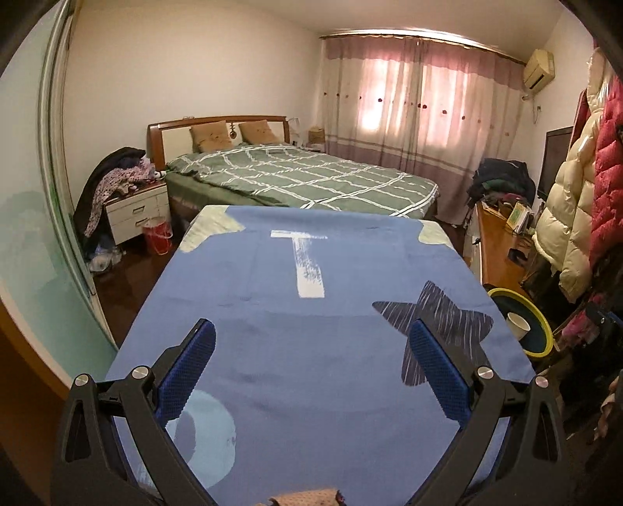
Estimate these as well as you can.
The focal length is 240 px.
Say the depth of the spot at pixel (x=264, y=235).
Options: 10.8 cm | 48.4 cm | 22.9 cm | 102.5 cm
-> 48.4 cm
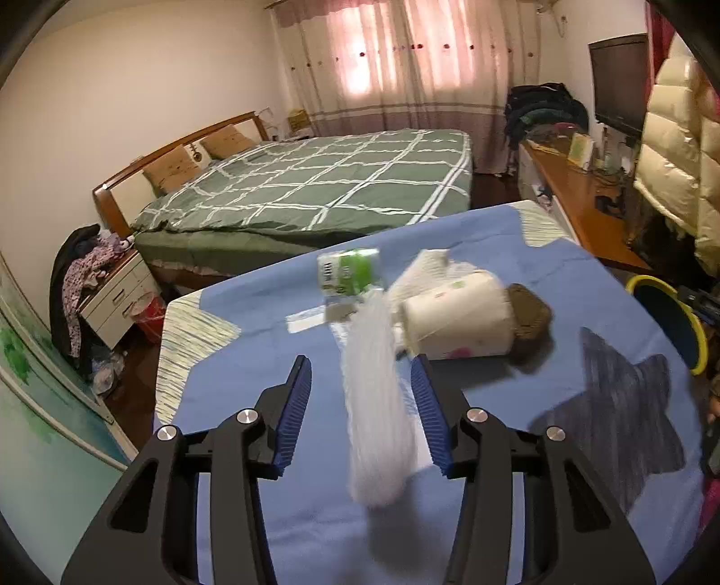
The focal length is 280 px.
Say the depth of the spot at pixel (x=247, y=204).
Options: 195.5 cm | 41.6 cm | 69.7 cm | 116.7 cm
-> 116.7 cm
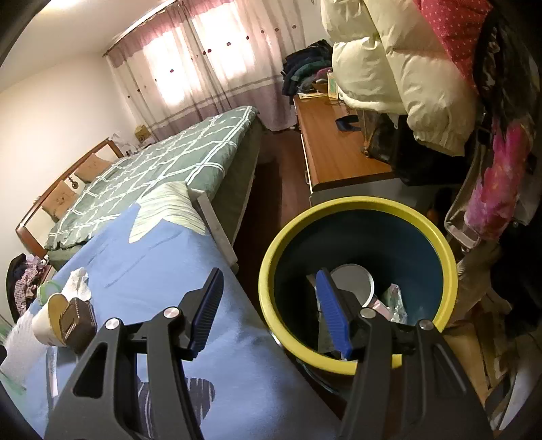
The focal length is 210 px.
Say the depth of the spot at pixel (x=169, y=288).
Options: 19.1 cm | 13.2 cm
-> 19.1 cm
